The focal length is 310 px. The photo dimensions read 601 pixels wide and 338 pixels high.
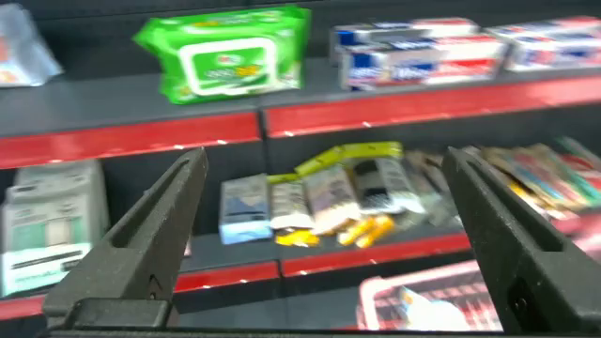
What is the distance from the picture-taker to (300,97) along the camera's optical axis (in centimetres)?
43.9

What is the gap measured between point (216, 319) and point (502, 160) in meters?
1.028

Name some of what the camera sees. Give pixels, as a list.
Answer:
- pink basket [423, 291]

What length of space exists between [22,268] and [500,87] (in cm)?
101.5

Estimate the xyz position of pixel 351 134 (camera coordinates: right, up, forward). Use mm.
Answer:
(148, 104, 839)

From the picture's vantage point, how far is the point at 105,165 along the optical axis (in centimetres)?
82.4

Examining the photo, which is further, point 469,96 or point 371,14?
point 371,14

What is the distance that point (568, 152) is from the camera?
0.938 meters

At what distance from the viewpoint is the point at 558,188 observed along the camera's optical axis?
0.822m

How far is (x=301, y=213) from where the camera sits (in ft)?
2.558

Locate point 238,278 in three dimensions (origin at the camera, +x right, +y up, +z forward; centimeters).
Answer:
(-14.0, -25.3, 74.0)

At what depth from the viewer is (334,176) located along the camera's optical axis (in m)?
0.818

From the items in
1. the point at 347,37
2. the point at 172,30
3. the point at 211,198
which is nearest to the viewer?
the point at 172,30

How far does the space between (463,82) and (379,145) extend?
14.59 inches

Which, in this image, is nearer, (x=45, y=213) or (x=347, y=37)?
(x=347, y=37)

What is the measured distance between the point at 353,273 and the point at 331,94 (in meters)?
0.784

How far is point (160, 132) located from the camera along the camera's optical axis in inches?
16.66

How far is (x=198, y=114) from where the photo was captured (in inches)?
16.68
